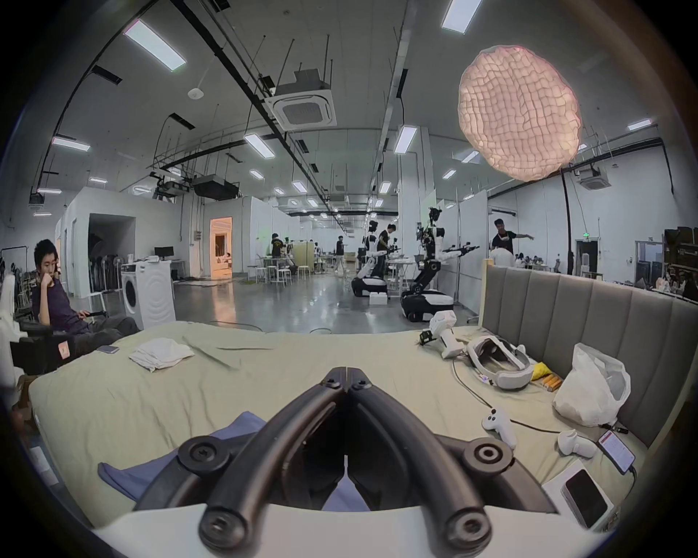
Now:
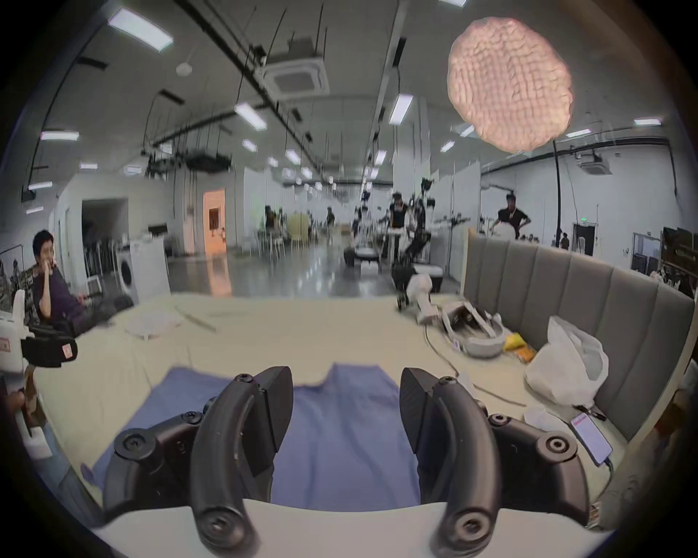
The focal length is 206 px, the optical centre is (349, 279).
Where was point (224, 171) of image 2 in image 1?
[231, 198]
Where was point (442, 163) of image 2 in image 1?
[444, 190]
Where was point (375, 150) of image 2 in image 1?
[379, 180]
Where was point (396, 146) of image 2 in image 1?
[400, 175]
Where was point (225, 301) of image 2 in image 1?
[236, 333]
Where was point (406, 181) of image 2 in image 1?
[411, 210]
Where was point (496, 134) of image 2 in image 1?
[507, 163]
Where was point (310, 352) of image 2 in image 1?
hidden
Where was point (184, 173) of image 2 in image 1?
[192, 198]
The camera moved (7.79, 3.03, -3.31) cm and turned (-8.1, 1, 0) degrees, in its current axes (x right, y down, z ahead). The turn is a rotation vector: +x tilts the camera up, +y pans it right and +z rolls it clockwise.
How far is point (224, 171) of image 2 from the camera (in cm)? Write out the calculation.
Same point in image 1: (231, 198)
Lens distortion: too large to triangulate
Depth ~ 555.5 cm
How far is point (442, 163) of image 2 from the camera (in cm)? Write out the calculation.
Same point in image 1: (444, 190)
Lens distortion: too large to triangulate
Depth ~ 554.8 cm
